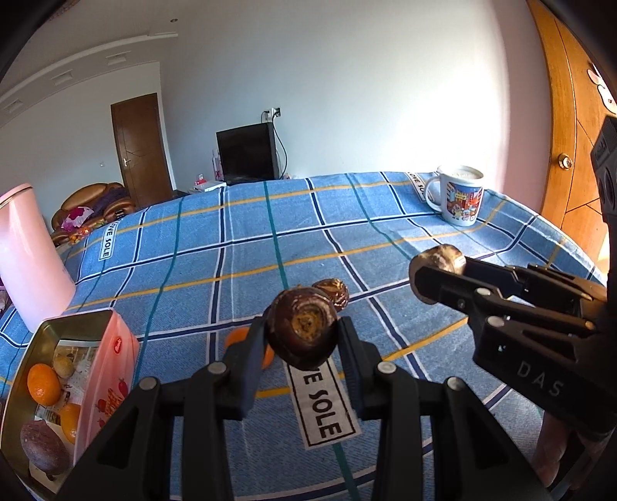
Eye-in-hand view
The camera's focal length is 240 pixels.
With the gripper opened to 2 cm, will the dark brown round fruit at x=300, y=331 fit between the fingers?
No.

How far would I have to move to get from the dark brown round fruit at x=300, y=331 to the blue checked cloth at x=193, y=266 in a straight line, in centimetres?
24.3

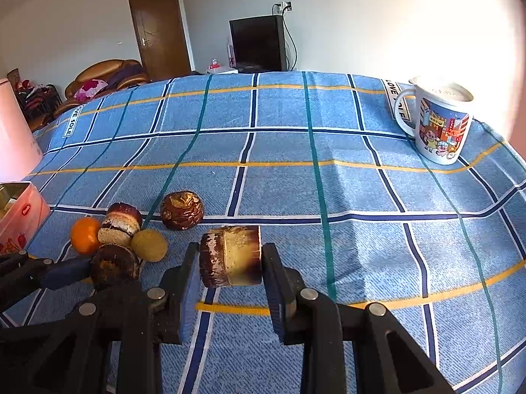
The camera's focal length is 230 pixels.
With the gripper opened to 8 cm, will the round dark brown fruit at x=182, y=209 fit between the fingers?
Yes.

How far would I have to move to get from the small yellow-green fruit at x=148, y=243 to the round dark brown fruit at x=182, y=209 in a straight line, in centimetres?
4.0

